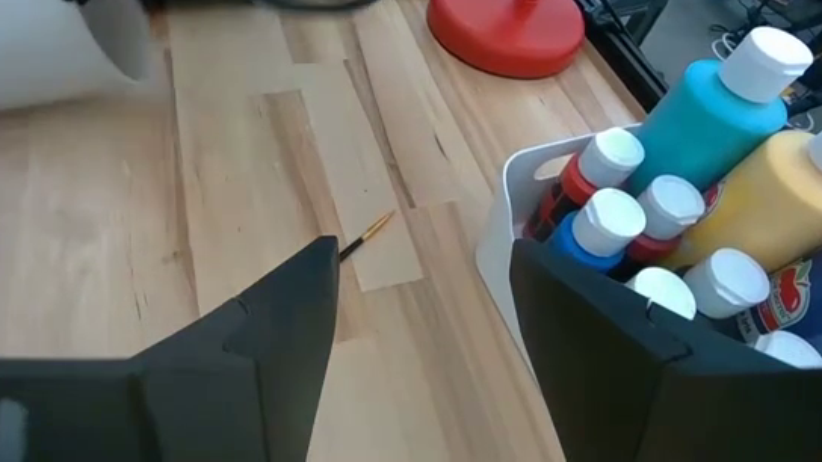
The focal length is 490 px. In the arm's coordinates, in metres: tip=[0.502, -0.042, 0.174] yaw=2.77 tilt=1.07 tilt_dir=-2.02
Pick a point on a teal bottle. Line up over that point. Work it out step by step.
Teal bottle: pixel (715, 117)
Spot straight below the gripper: (360, 457)
Gap right in the picture ≈ 0.147 m
Gap up in the picture ≈ 0.115 m
Picture right, in the arm's axes = (cos(yaw), sin(yaw)) = (cos(2.77), sin(2.77)) = (-0.932, 0.363)
Picture up, in the arm's axes = (-sin(yaw), cos(yaw)) = (-0.363, -0.932)
Move = gap right × picture right + gap up × picture up = 0.147 × (-0.932, 0.363) + 0.115 × (-0.363, -0.932) = (-0.179, -0.054) m
Target = tip + move = (0.502, -0.042) + (-0.179, -0.054) = (0.323, -0.096) m
Length of the move = √((-0.179)² + (-0.054)²) = 0.187 m
Already lined up (within 0.02 m)? 0.187 ≥ 0.02, so no
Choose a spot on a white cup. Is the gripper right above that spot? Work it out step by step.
White cup: pixel (14, 47)
Spot straight below the gripper: (360, 457)
Gap right in the picture ≈ -0.214 m
Gap up in the picture ≈ 0.186 m
Picture right, in the arm's axes = (cos(yaw), sin(yaw)) = (cos(2.77), sin(2.77)) = (-0.932, 0.363)
Picture up, in the arm's axes = (-sin(yaw), cos(yaw)) = (-0.363, -0.932)
Move = gap right × picture right + gap up × picture up = -0.214 × (-0.932, 0.363) + 0.186 × (-0.363, -0.932) = (0.132, -0.251) m
Target = tip + move = (0.502, -0.042) + (0.132, -0.251) = (0.634, -0.293) m
Length of the move = √(0.132² + (-0.251)²) = 0.284 m
Lined up (within 0.02 m)? 0.284 ≥ 0.02, so no
